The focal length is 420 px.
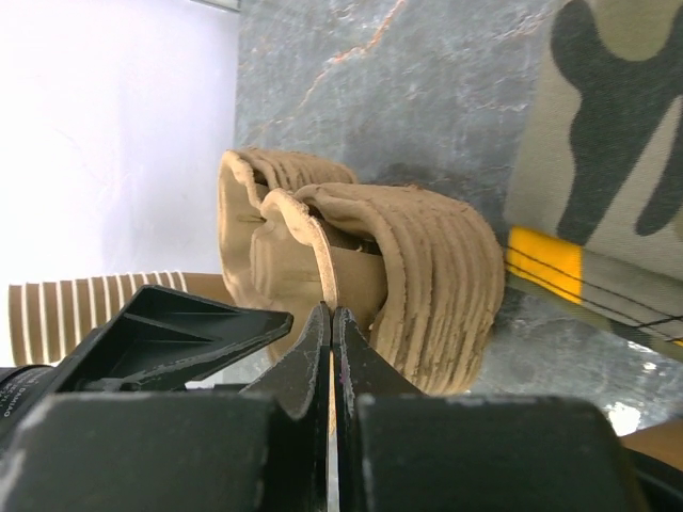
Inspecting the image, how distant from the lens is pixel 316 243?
0.15 meters

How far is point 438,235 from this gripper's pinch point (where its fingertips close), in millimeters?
57

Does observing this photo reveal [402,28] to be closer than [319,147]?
Yes

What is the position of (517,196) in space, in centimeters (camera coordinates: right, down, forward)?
(7.8, -2.6, 18.2)

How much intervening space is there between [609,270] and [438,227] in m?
0.07

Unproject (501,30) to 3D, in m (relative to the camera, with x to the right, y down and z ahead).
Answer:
(0.089, -0.125, 0.228)

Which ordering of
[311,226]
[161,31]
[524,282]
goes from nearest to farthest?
1. [311,226]
2. [524,282]
3. [161,31]

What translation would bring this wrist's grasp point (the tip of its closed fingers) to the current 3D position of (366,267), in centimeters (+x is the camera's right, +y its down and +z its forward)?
(1.2, -1.7, 1.2)

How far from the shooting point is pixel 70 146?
0.54 m

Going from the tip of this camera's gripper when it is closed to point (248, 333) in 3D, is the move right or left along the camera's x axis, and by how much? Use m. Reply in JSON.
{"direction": "left", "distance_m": 0.043}

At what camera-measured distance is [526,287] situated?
185 millimetres

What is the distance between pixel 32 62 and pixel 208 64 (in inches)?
8.36

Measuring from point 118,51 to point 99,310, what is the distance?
0.35 m

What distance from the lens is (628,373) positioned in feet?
0.60

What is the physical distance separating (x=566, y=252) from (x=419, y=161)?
13.6cm

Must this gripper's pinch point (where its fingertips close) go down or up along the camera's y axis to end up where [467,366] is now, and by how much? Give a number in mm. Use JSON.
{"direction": "down", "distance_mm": 31}

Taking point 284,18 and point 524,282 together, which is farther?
point 284,18

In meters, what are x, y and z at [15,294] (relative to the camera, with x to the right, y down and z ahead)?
(-0.306, 0.036, 0.390)

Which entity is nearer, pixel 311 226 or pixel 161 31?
pixel 311 226

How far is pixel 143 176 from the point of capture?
1.960 feet

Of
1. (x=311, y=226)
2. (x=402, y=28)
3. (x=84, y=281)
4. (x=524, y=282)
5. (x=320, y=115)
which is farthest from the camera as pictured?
(x=84, y=281)

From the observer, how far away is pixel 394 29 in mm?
299

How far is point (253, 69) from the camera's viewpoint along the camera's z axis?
51.0cm

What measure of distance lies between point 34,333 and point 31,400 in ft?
0.93

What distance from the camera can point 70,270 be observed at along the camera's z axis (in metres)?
0.58

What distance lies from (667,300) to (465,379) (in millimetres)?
89

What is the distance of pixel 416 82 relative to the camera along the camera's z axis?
0.928 feet
